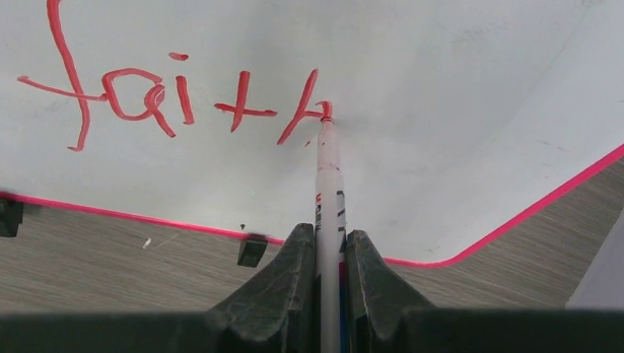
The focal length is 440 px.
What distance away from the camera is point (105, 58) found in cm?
15.5

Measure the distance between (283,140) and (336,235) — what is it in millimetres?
66

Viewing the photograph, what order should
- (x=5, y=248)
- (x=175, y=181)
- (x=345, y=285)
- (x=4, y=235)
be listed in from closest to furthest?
(x=345, y=285) → (x=175, y=181) → (x=4, y=235) → (x=5, y=248)

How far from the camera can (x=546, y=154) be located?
17.5 centimetres

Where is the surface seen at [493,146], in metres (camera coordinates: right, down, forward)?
(0.074, -0.012, 0.175)

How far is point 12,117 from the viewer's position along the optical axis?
0.620 ft

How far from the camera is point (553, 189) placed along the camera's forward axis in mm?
197

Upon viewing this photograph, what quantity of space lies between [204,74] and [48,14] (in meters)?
0.049

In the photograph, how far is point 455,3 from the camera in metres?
0.123

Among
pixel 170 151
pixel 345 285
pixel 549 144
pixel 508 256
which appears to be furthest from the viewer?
pixel 508 256

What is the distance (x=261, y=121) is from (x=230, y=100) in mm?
15

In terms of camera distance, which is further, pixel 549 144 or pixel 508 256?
pixel 508 256

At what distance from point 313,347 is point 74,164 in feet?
0.551

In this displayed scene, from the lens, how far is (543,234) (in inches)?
13.97

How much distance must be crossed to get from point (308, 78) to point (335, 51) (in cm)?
1.4

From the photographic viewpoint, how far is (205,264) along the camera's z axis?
311 millimetres

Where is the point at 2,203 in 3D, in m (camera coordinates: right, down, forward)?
(-0.164, 0.014, 0.242)

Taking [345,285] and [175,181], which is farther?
[175,181]

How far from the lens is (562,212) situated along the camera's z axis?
1.155 ft

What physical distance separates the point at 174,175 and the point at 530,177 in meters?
0.167

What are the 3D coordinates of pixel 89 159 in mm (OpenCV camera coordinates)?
(-104, -8, 213)

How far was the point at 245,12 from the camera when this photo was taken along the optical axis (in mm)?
135

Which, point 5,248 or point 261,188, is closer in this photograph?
point 261,188
